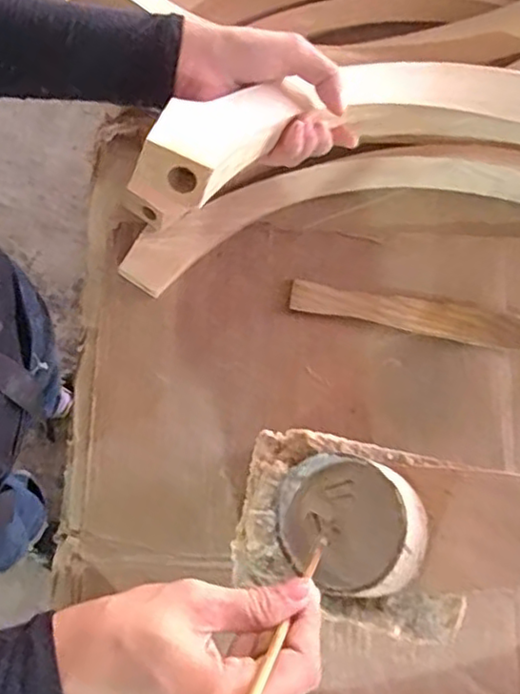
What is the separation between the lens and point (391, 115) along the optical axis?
21.37 inches

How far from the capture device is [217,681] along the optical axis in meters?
0.30

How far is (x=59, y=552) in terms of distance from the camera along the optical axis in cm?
58.6

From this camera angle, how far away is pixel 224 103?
0.42m

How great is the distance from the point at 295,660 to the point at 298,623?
0.80 inches

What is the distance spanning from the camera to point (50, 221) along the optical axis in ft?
4.67

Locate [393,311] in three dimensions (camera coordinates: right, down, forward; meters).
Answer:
(0.124, -0.035, 0.638)

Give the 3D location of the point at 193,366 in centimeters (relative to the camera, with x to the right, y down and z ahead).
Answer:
(-6.4, 1.8, 62.6)

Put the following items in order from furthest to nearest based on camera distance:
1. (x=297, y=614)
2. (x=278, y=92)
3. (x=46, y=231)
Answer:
(x=46, y=231), (x=278, y=92), (x=297, y=614)

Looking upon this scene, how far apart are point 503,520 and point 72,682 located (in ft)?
0.85

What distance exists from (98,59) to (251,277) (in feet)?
0.89

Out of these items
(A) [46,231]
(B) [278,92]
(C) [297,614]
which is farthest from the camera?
(A) [46,231]

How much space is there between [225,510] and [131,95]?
0.36 metres

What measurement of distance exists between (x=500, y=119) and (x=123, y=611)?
0.50m

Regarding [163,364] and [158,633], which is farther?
[163,364]

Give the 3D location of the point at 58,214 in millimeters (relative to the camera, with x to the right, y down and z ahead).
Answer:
(-458, -302, 1431)

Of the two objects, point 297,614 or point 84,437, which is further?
point 84,437

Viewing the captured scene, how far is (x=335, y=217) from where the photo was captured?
65.6 centimetres

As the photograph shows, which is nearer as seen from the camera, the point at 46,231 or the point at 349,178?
the point at 349,178

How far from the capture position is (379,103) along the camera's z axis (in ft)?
1.68

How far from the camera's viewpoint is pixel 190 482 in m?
0.60

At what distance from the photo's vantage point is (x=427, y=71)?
528mm

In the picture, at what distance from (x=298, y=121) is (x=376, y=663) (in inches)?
17.82
